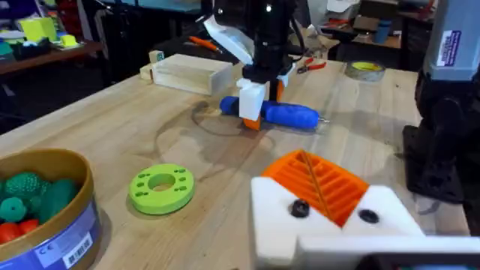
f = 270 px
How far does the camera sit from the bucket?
Roughly 280 mm.
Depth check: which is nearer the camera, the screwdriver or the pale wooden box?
It's the screwdriver.
